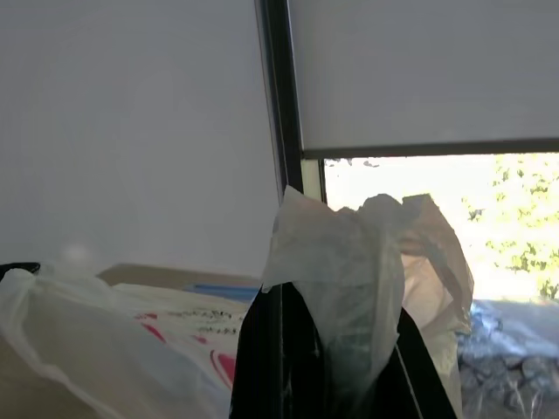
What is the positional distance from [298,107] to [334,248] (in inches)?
31.27

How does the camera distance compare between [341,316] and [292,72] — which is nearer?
[341,316]

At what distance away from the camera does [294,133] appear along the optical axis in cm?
82.8

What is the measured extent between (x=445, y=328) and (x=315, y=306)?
62 millimetres

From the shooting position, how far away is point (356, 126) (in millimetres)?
789

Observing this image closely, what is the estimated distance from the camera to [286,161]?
852mm

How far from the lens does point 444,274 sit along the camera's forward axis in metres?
0.103

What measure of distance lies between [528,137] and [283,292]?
2.542 ft

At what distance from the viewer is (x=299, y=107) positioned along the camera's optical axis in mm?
832

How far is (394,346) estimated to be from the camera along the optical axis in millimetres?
62

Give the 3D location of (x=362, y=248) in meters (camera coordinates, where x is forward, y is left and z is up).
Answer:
(0.079, -0.020, -0.009)

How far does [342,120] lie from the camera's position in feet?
2.614

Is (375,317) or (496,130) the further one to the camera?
(496,130)

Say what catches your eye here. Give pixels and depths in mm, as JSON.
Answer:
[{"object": "bag", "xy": [358, 263], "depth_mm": 76}]

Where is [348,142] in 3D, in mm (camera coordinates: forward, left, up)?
(815, -176, 158)

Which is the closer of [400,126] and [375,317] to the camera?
[375,317]

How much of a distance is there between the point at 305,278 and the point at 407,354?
0.081 feet

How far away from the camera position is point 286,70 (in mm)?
776
